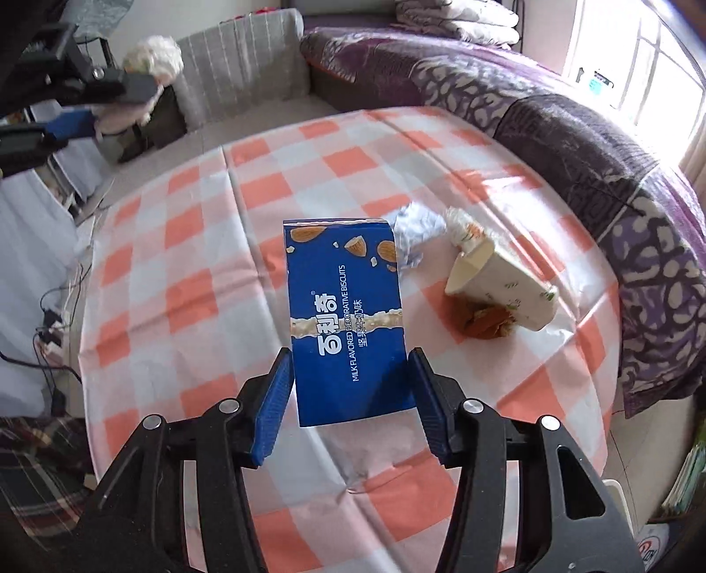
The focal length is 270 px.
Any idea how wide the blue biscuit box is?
Roughly 4.9 cm.
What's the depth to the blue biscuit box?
Roughly 11.1 cm.
